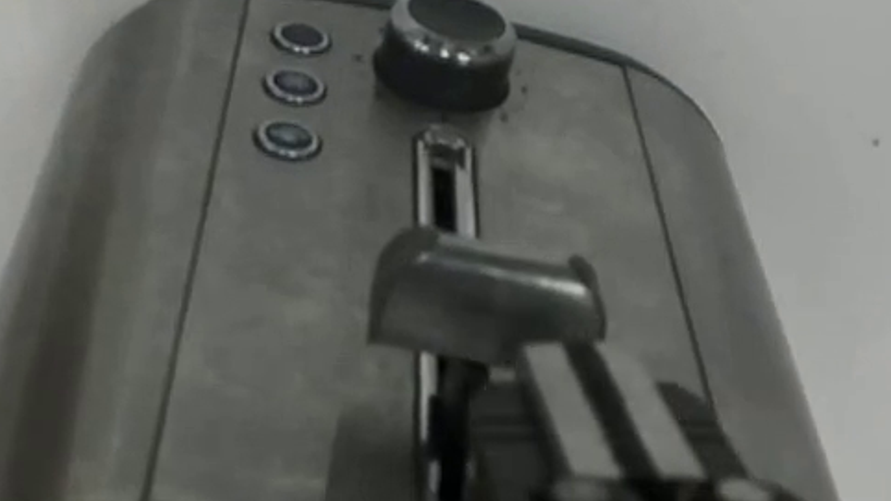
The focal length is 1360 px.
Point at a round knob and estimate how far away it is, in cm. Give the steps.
Position in the image: (442, 61)
Edges: (383, 38), (510, 64)
Apparent span = sqrt((510 - 383)^2 + (64 - 38)^2) = 130 px
Physical span: about 2.4 cm
Depth = focal length * physical span / apparent span = 1360 * 2.4 / 130 = 25.1 cm
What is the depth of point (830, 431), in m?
0.353
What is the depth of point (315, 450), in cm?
18.0
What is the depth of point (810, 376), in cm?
34.4
